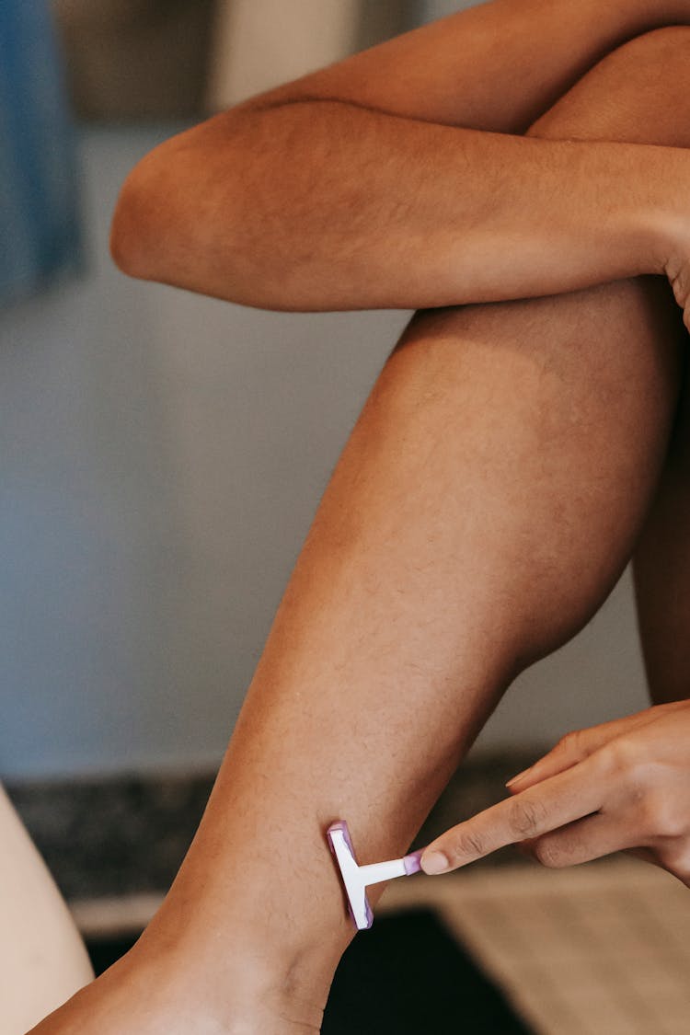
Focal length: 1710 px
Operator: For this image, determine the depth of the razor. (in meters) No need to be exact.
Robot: 0.65
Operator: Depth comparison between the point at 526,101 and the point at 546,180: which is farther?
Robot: point at 526,101
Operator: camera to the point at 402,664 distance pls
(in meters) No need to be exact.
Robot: 0.67
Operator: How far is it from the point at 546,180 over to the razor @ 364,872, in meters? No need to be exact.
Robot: 0.29
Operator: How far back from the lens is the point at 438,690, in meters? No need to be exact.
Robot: 0.67
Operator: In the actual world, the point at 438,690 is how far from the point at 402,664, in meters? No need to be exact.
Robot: 0.02
